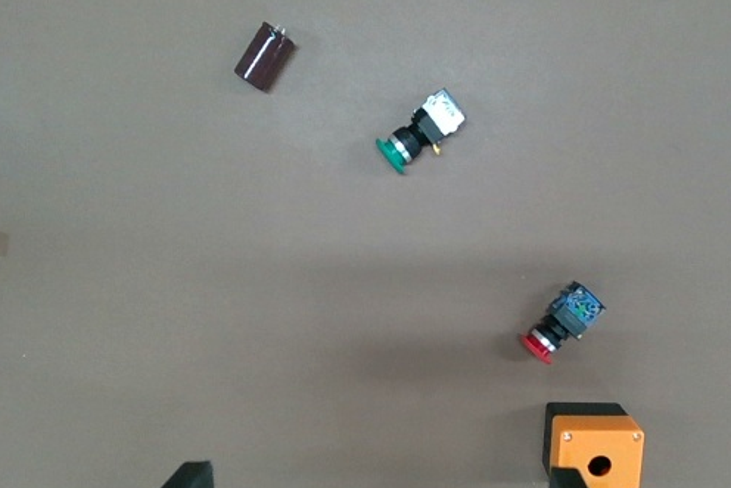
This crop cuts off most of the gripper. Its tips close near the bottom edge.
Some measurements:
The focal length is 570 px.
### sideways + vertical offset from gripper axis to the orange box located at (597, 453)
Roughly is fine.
17 centimeters right / 15 centimeters down

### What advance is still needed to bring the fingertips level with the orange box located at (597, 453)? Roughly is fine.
34 centimeters

